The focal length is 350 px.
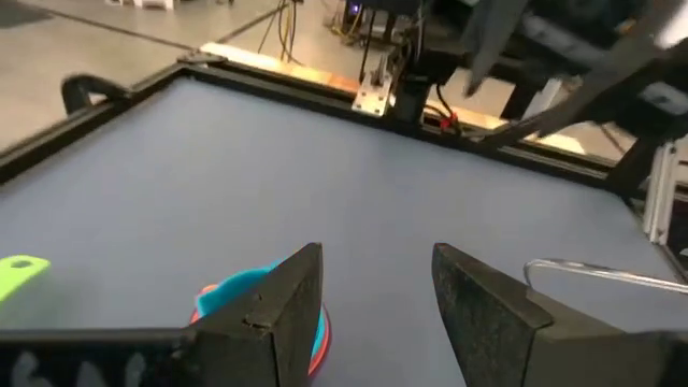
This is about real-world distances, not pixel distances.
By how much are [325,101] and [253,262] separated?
326 millimetres

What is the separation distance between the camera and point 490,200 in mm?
459

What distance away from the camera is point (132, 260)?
11.40 inches

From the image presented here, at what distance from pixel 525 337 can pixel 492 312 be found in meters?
0.01

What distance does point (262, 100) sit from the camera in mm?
548

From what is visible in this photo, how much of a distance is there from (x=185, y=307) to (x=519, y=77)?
87.4 cm

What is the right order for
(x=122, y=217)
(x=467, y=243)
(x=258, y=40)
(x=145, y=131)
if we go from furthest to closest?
(x=258, y=40) > (x=145, y=131) > (x=467, y=243) > (x=122, y=217)

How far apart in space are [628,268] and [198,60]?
2.234 ft

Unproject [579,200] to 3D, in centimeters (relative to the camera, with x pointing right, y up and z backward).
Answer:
(34.1, -0.6, -50.6)

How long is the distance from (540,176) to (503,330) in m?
0.54

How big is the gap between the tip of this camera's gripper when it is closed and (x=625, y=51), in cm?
19.5

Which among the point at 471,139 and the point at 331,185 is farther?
the point at 471,139

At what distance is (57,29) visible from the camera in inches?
102.94

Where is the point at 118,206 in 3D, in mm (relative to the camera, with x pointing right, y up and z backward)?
(-218, -10, -330)

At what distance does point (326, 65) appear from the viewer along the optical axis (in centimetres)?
287.7

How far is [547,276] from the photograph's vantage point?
373 mm

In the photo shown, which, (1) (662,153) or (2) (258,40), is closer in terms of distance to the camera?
(1) (662,153)

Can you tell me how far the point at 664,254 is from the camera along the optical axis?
0.45 meters

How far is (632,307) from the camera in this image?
359 millimetres

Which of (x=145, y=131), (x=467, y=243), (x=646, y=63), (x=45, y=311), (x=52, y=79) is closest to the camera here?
(x=646, y=63)

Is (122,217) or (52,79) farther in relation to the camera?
(52,79)

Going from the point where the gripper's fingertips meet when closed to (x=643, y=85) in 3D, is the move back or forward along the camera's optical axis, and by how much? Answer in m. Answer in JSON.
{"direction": "forward", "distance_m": 0.087}

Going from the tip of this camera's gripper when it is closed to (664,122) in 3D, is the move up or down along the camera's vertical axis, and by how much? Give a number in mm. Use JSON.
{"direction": "up", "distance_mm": 66}

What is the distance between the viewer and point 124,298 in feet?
0.86

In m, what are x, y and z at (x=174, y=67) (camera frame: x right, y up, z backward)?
(-0.274, 0.206, -0.549)

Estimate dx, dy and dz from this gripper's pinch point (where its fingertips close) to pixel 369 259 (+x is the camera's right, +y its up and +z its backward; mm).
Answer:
(12, -42, -231)

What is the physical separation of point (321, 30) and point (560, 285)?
3692mm
